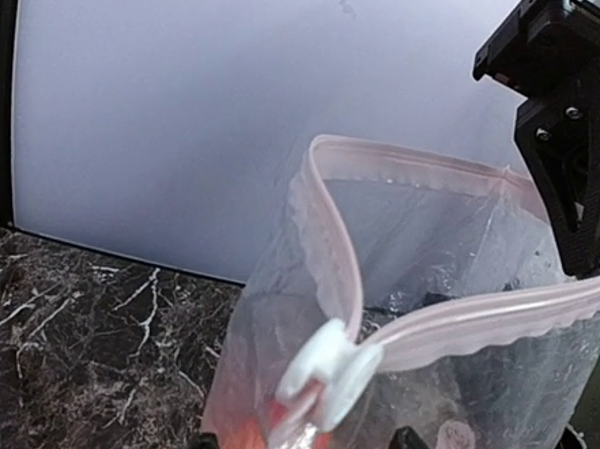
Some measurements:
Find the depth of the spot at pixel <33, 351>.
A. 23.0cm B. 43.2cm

B.

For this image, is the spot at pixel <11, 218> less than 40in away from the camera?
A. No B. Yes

B.

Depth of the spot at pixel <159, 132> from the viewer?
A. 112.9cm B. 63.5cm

B.

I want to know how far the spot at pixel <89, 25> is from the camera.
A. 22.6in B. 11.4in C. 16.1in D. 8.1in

A.

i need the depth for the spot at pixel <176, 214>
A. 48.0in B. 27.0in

B.

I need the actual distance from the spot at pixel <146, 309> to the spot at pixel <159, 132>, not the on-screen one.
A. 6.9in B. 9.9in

B.

